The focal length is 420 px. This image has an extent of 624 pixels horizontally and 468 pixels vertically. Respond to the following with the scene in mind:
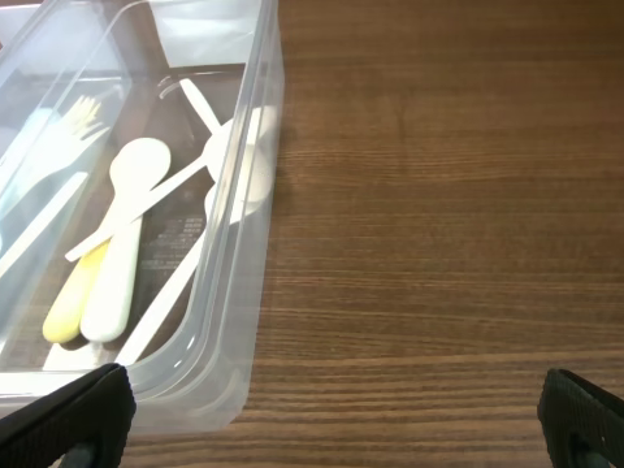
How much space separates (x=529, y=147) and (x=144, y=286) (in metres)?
0.269

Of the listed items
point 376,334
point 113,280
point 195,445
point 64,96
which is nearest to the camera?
point 195,445

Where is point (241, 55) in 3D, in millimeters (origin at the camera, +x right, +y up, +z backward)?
(-60, 154, -366)

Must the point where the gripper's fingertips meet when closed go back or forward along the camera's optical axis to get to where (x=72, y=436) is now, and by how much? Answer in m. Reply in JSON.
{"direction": "back", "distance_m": 0.018}

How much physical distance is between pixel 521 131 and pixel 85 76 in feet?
1.222

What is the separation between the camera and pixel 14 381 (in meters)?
0.136

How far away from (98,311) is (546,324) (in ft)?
0.768

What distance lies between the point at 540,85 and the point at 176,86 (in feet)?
1.001

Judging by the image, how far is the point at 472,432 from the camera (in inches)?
7.24

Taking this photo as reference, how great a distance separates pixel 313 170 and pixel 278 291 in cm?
9.7

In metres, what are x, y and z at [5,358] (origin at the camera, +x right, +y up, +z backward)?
(-0.161, -0.065, -0.229)

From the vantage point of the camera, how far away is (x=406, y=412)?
192 mm

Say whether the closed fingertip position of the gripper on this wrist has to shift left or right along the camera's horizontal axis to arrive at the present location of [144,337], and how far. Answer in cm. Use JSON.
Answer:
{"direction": "left", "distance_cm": 9.2}

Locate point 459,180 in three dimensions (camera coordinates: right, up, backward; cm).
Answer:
(9.9, 3.6, -27.6)

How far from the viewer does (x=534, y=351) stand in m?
0.202

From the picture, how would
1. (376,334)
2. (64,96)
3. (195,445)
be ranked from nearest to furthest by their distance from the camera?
(195,445), (376,334), (64,96)

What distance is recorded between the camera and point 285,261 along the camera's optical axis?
0.819 ft

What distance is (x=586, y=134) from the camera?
11.49 inches

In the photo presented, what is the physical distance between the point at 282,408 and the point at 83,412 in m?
0.132

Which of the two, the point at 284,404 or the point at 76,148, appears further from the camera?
the point at 76,148

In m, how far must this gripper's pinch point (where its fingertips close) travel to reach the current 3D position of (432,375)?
0.124

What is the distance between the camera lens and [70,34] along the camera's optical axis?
35.8 centimetres

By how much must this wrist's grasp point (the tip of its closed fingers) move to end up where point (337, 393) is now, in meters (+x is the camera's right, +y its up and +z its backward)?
(0.007, -0.042, -0.106)

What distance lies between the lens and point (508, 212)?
0.256 metres

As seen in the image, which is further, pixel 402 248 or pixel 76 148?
pixel 76 148

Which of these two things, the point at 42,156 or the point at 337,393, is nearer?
the point at 337,393

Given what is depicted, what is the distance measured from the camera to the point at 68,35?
0.359 m
